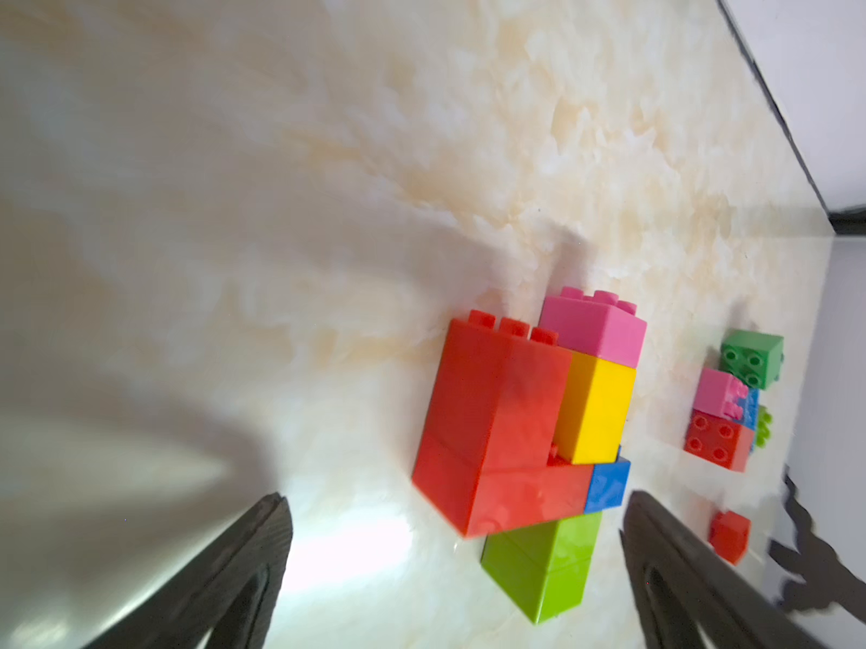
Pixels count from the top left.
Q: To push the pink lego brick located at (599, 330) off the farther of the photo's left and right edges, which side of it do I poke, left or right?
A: Right.
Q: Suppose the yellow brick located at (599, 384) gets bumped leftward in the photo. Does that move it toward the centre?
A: Yes.
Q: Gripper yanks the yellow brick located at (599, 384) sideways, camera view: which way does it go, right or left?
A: Left.
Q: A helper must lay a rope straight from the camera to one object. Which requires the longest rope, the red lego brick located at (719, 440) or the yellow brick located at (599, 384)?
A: The red lego brick.
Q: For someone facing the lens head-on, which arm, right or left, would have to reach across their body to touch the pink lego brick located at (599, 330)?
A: Right.
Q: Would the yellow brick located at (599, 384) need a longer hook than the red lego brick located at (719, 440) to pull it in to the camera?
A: No.
